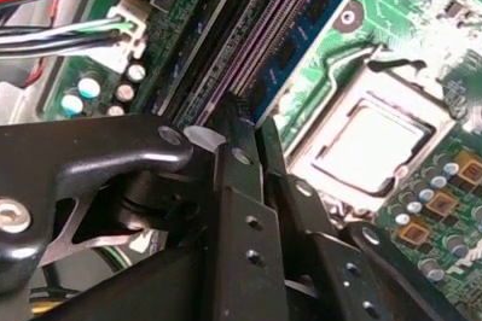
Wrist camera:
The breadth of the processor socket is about 54 millimetres.
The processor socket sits 184 millimetres from the camera.
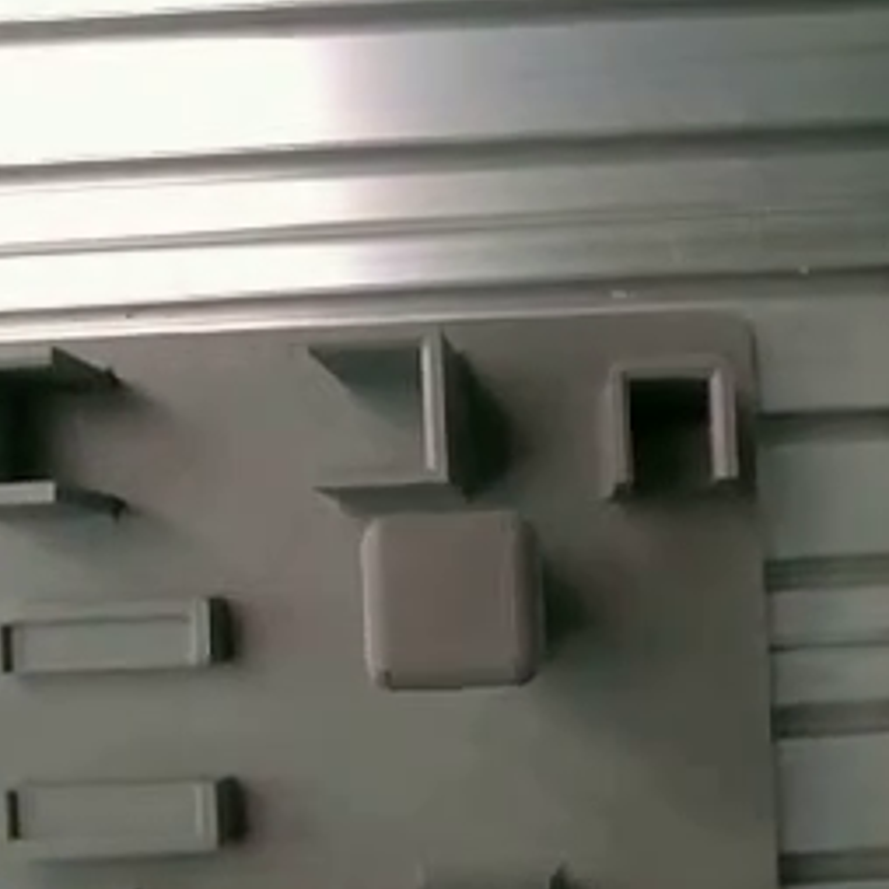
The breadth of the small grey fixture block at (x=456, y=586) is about 29 millimetres.
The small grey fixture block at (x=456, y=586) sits 230 millimetres from the camera.
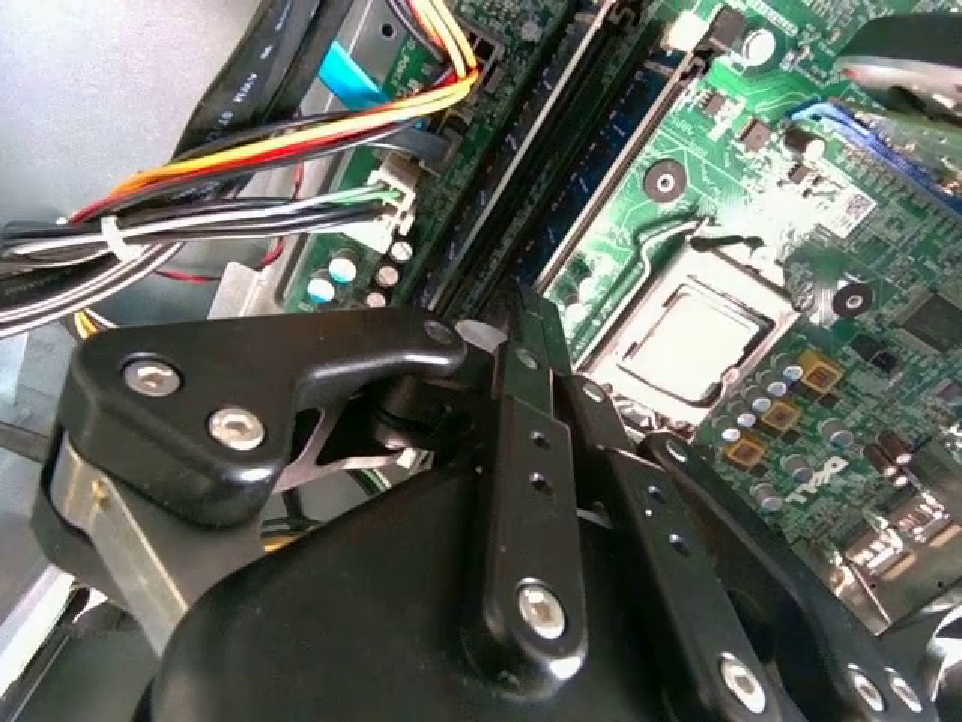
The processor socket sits 186 millimetres from the camera.
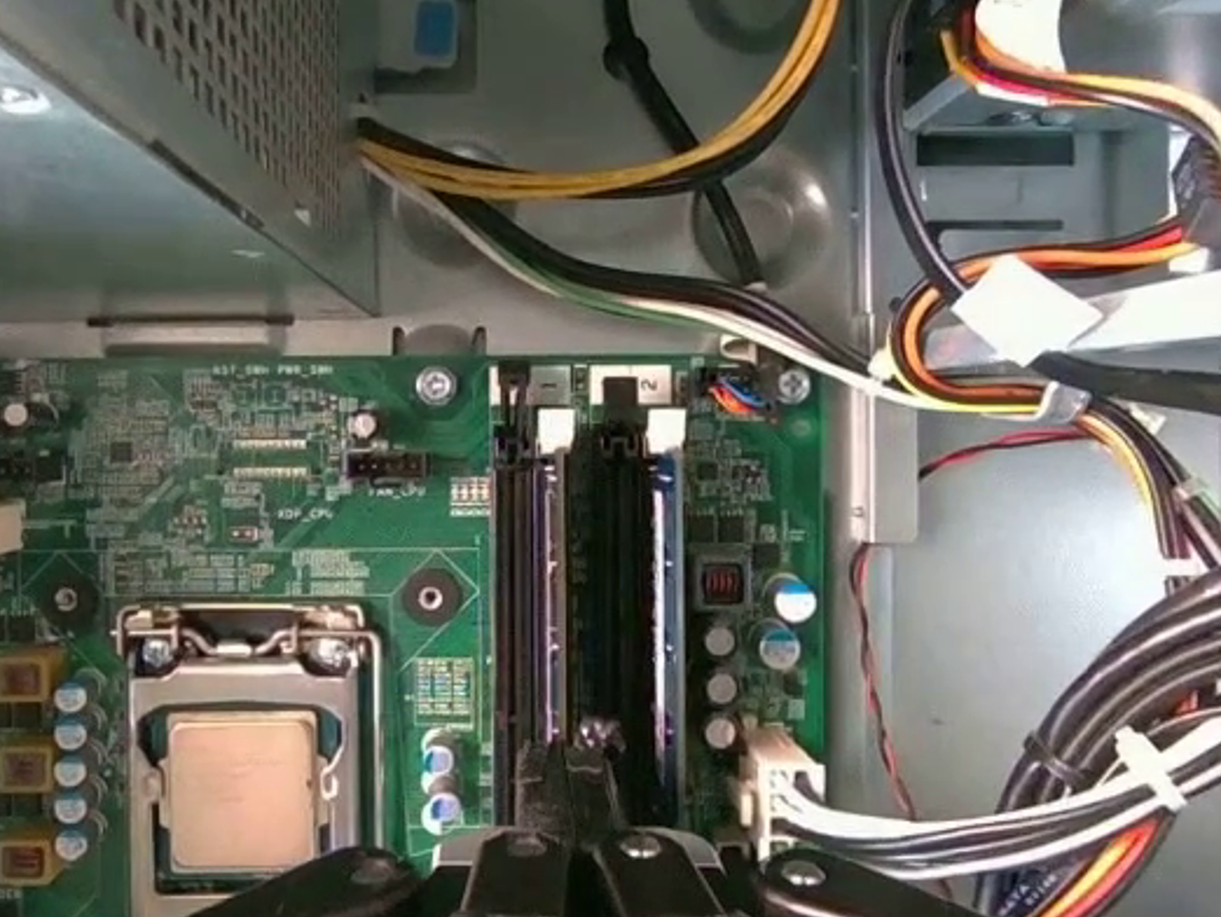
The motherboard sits 186 millimetres from the camera.
